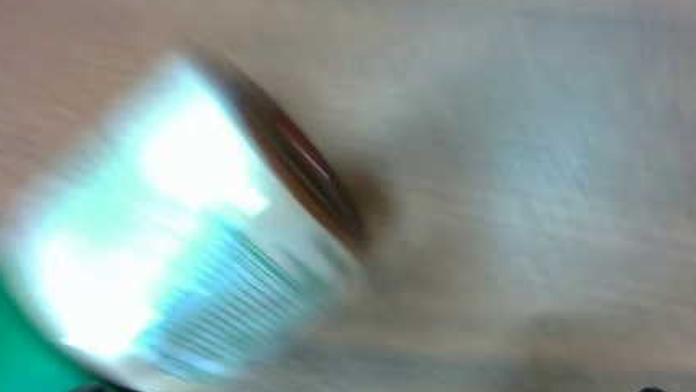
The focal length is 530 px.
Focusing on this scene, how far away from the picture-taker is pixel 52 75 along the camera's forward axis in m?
0.191

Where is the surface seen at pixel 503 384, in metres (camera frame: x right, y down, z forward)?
(0.049, 0.060, 0.162)

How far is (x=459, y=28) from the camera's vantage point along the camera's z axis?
0.167 meters

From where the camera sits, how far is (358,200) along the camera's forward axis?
171 mm

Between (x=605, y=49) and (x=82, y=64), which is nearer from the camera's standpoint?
(x=605, y=49)

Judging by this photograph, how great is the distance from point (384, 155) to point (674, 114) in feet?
0.292

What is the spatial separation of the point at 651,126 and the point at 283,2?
12.2 centimetres

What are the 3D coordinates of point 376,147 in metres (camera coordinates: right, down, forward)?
(0.009, -0.016, 0.171)

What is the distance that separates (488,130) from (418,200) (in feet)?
0.102

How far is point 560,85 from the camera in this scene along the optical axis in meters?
0.161

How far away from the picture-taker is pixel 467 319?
164 mm

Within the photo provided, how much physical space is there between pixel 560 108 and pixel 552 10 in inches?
1.19

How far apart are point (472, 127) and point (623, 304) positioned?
2.83 inches

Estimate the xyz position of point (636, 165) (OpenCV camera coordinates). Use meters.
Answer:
(0.088, -0.009, 0.157)

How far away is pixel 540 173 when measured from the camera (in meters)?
0.161

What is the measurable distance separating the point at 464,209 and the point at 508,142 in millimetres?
25

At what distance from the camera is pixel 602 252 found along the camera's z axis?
0.158m

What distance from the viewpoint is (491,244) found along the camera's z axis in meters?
0.163

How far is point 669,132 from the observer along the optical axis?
15.5cm

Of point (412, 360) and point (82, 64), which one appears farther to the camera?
point (82, 64)
